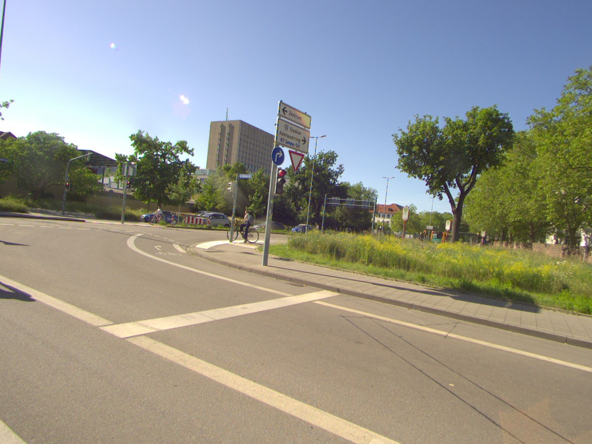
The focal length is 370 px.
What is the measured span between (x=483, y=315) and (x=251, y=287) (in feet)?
17.5

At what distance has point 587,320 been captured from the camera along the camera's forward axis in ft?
28.4

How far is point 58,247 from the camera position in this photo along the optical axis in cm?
1142

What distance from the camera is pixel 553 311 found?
30.3 feet

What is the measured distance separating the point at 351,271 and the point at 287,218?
220 feet

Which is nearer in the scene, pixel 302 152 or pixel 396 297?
pixel 396 297

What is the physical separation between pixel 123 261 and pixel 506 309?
33.8 ft

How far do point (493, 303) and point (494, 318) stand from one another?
1.94m

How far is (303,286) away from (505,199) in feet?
141

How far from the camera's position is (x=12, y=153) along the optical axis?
38.0 m

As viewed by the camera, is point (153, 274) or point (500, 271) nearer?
point (153, 274)

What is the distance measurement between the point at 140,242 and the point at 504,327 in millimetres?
13834

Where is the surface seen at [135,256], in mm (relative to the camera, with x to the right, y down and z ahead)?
(-5104, 1055, 11806)

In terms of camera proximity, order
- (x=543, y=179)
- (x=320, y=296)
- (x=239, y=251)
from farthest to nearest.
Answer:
(x=543, y=179)
(x=239, y=251)
(x=320, y=296)

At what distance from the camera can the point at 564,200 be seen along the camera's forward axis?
38075 mm

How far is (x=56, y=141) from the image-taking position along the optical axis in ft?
136

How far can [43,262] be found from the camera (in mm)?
8599

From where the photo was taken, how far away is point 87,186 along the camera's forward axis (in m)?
47.5

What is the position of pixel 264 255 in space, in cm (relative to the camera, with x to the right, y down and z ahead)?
(-130, 134, 1507)

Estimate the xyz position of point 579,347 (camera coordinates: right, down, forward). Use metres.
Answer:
(5.39, 2.29, 6.73)

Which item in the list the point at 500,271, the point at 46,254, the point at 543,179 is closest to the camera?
the point at 46,254

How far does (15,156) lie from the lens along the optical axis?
3800 cm

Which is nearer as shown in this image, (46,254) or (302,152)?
(46,254)
